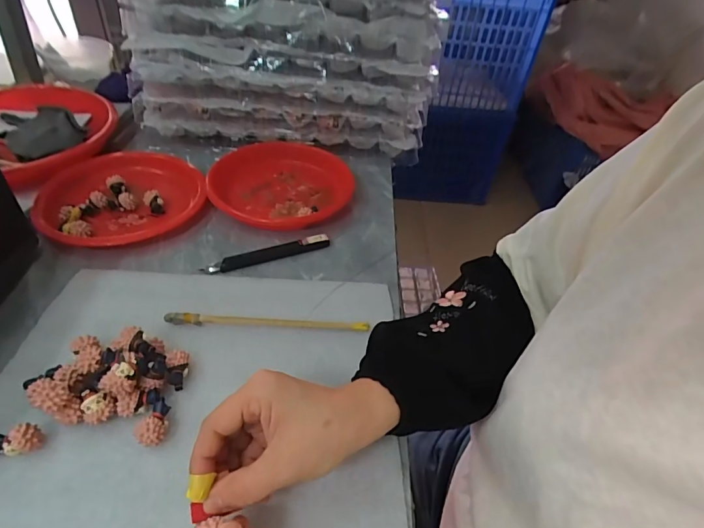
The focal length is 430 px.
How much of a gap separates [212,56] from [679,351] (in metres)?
0.585

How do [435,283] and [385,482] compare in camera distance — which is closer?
[385,482]

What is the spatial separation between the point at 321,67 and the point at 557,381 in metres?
0.495

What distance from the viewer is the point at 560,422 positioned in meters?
0.227

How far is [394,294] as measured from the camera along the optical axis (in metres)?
0.441

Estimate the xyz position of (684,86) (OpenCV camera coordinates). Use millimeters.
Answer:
(1456, -777, 1874)

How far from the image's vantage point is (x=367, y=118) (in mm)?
604

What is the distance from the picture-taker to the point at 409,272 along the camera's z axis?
1300 mm

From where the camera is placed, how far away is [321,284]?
0.440m

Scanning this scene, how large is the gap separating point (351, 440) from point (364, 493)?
0.066 m

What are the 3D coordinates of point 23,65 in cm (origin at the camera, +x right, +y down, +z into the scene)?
(-55.3, -33.4, 72.0)

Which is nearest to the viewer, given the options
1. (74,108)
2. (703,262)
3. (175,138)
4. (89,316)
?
(703,262)

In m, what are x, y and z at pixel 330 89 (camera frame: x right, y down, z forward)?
(-0.030, -0.238, 0.584)

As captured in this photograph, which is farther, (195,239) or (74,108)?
(74,108)

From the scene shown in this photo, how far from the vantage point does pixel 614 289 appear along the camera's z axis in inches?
9.10

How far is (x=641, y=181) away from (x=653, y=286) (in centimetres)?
6.6

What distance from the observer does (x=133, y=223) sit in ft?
1.622

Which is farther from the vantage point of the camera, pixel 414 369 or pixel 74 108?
pixel 74 108

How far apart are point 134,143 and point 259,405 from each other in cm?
53.3

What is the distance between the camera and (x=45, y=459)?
0.296m

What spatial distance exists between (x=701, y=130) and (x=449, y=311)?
0.190m

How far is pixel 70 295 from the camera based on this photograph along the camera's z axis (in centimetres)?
40.7

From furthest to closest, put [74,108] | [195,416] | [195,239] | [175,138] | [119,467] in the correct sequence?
[74,108] > [175,138] > [195,239] > [195,416] > [119,467]
